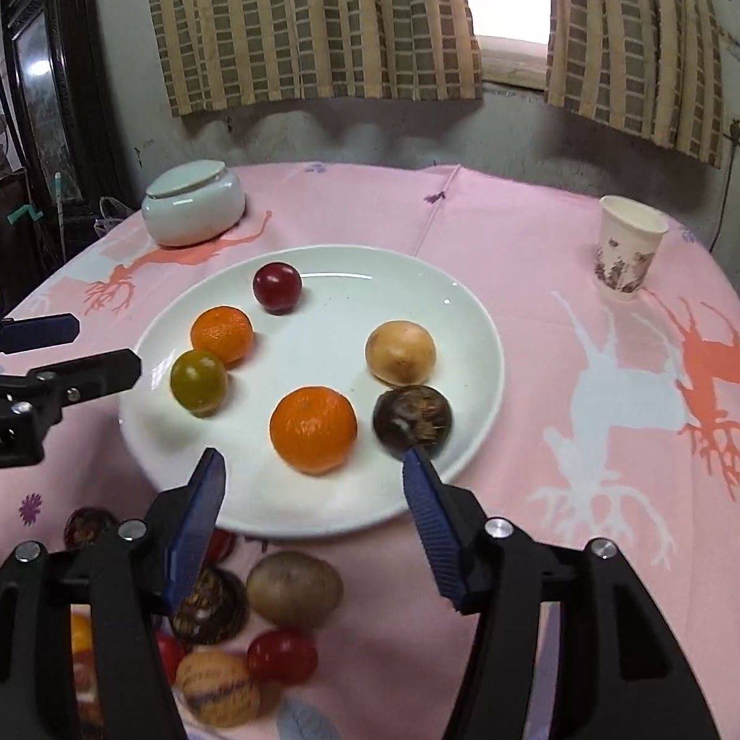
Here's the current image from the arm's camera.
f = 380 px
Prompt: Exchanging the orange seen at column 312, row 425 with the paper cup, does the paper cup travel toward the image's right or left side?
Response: left

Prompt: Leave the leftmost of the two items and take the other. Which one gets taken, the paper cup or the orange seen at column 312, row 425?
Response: the paper cup

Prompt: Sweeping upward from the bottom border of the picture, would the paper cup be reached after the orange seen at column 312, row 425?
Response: yes

